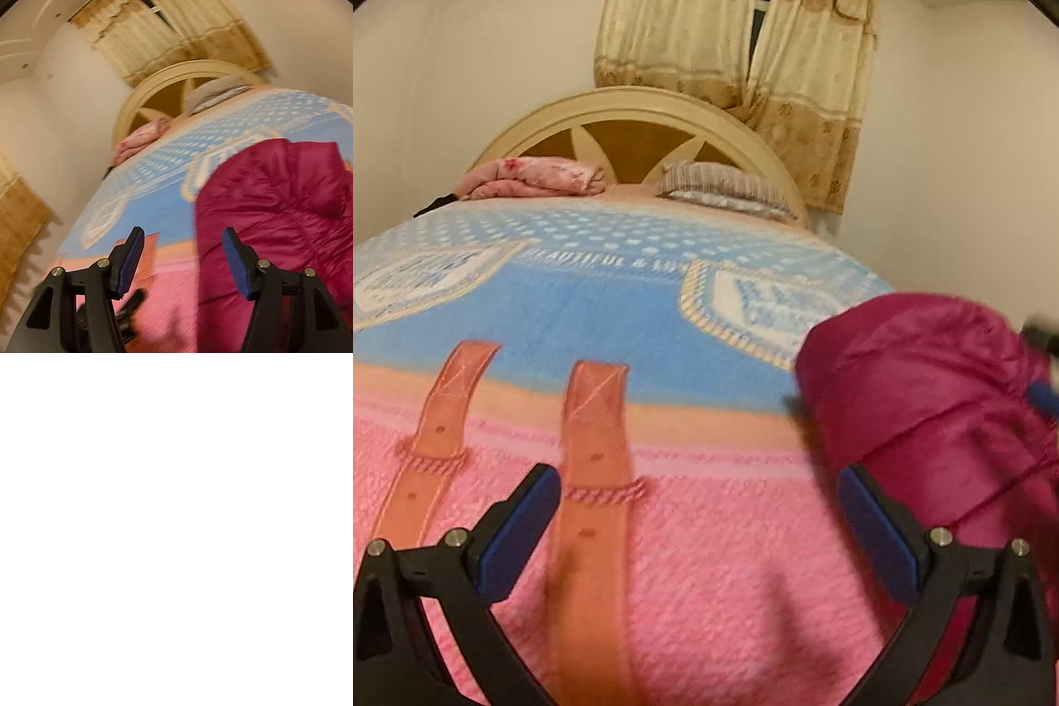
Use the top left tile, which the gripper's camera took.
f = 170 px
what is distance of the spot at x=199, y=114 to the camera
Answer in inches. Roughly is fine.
50 inches
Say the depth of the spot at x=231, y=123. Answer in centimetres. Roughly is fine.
72 centimetres
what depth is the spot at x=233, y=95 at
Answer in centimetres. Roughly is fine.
118 centimetres
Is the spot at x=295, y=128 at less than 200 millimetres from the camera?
No
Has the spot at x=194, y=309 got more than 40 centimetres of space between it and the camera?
No
